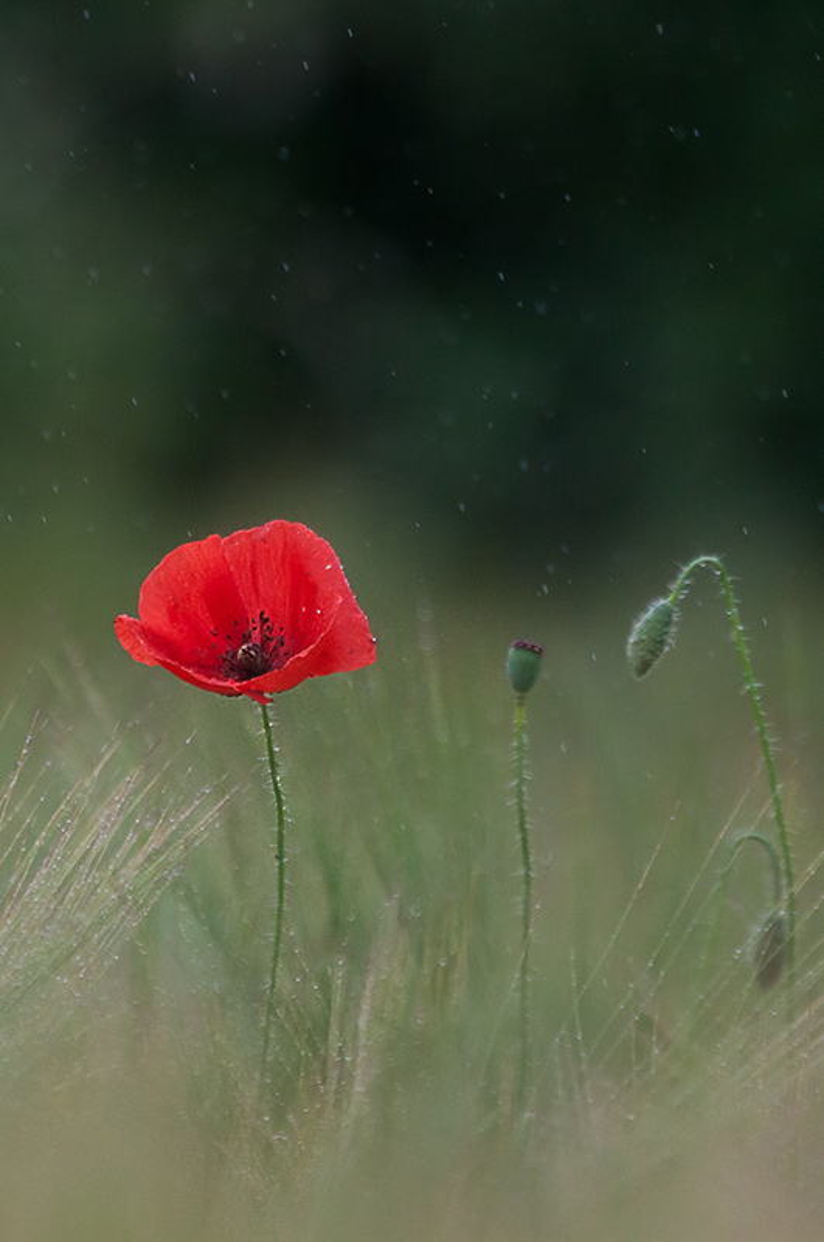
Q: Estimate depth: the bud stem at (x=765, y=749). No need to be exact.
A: 53 cm
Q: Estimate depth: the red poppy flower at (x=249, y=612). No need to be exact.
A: 56 cm
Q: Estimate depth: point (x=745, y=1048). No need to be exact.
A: 48 cm
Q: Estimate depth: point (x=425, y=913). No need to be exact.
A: 53 cm
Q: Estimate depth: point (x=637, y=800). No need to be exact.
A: 60 cm
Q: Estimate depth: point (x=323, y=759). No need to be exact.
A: 59 cm
